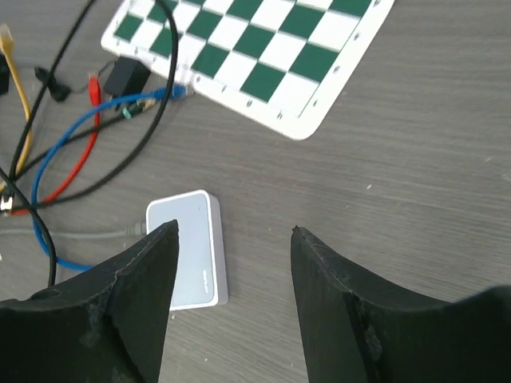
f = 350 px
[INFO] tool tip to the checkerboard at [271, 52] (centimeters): 26
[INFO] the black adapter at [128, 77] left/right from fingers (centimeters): left by 12
